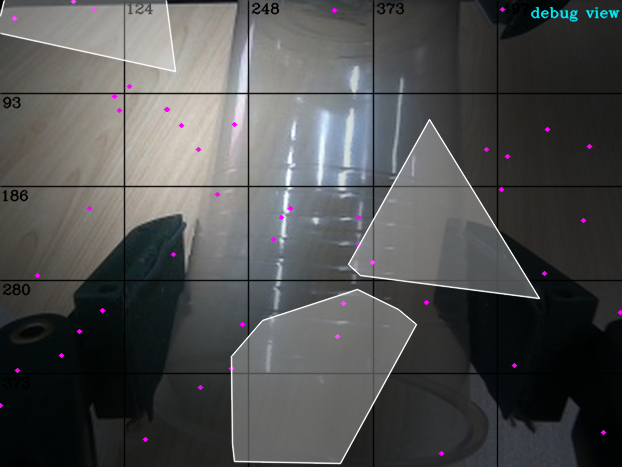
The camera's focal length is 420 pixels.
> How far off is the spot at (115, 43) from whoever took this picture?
35.7 cm
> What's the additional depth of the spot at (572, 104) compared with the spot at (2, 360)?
20.4 cm
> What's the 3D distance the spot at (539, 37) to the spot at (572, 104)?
7.5 cm
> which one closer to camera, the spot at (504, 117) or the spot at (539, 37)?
the spot at (504, 117)
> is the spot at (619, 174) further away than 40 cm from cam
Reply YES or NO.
NO
